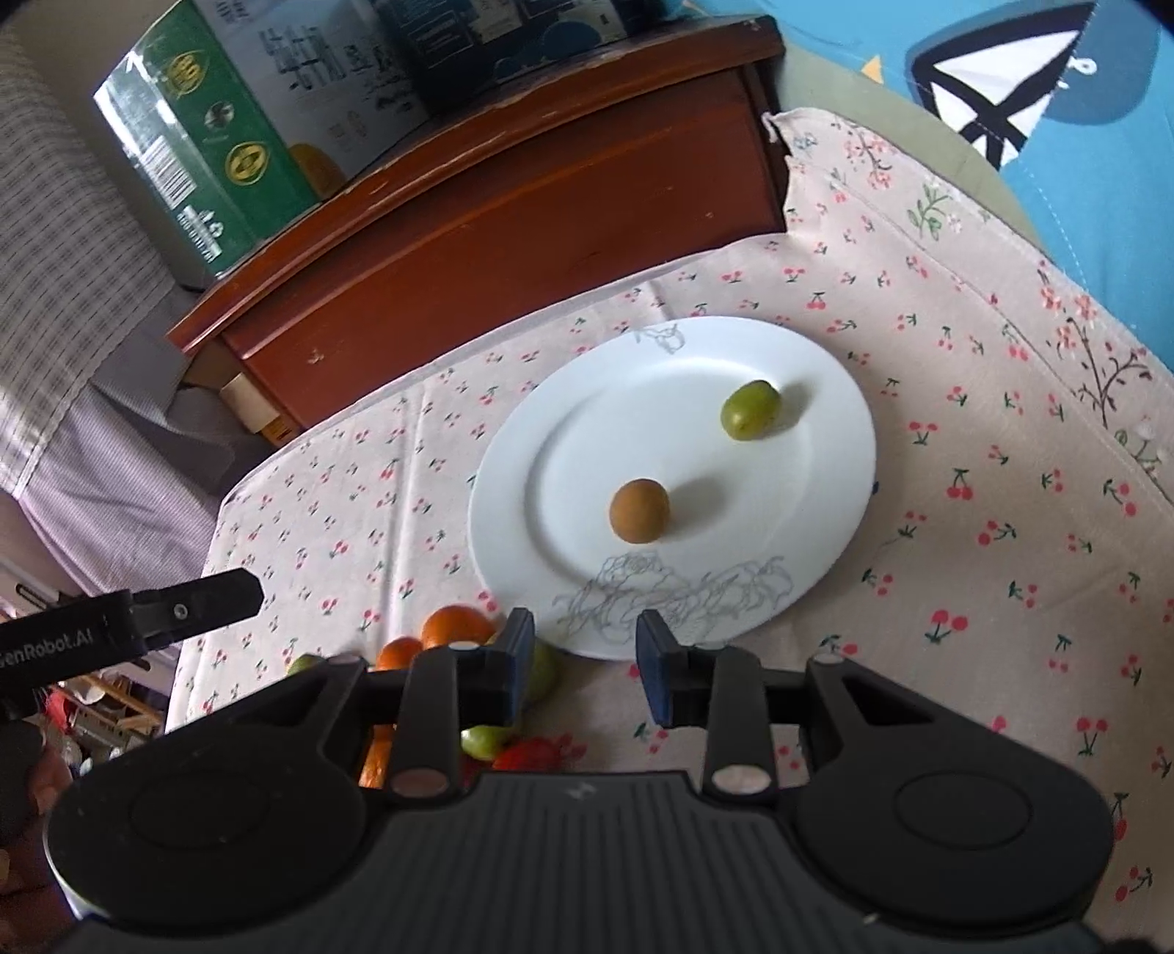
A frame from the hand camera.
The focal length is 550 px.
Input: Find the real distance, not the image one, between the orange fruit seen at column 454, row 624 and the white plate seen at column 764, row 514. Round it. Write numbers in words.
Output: six inches
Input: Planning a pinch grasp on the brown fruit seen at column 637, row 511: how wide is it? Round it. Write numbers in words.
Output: one inch
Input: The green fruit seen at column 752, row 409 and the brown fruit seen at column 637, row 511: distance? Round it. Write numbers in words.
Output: three inches
